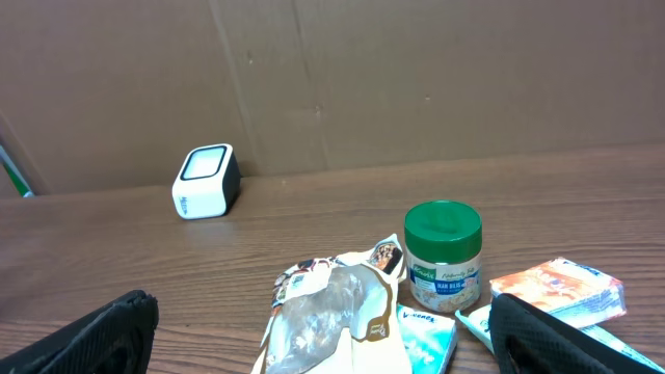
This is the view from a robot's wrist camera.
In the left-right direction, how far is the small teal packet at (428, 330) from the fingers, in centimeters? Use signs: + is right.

+7.6

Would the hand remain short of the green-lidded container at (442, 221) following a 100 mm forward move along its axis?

Yes.

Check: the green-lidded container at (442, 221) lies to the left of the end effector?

No.

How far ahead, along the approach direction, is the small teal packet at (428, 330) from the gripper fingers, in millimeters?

119

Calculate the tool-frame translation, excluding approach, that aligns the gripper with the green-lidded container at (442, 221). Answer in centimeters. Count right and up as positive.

+9.7, -7.9

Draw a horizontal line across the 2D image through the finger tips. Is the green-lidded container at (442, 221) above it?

Yes.

